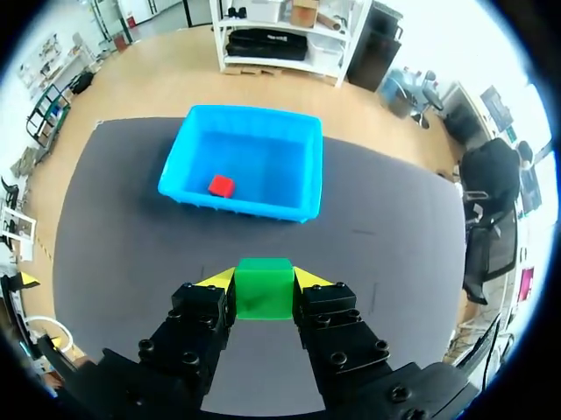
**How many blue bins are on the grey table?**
One

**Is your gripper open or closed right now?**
Closed around an object

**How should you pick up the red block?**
Reach down into the bin from above with empty, open fingers, keep clear of the bin's sides, and grip the block on two opposite faces.

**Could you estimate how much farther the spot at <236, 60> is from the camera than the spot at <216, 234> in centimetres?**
Roughly 98.9 cm farther from the camera.

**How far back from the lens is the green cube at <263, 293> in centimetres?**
It's roughly 9.4 cm from the lens.

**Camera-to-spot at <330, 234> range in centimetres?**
29.6 cm, roughly.

